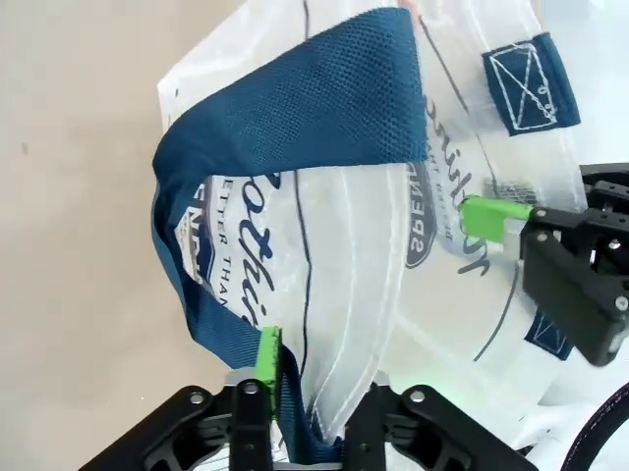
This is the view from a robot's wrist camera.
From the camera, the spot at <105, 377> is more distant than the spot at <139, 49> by 57 mm.
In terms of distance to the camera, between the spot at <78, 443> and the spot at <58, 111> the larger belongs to the spot at <78, 443>.
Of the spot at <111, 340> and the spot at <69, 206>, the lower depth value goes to the spot at <69, 206>.
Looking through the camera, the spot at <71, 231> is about 305 mm away.
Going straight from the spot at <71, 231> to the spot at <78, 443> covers 282 mm.
